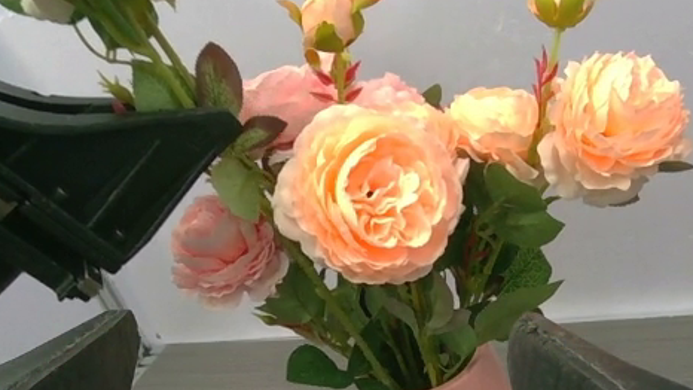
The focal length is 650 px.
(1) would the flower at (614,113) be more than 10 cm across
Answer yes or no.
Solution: no
